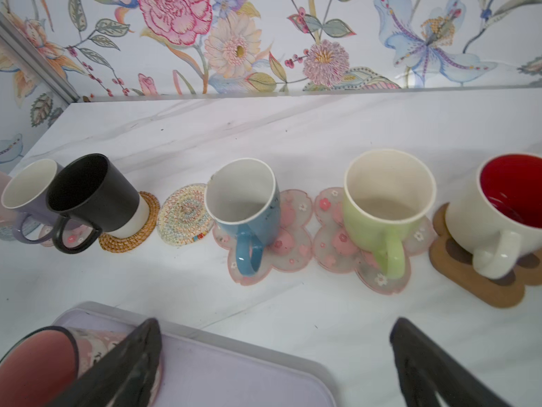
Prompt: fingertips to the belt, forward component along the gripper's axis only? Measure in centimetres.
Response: belt not found

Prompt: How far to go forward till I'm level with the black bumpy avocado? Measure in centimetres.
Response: no black bumpy avocado visible

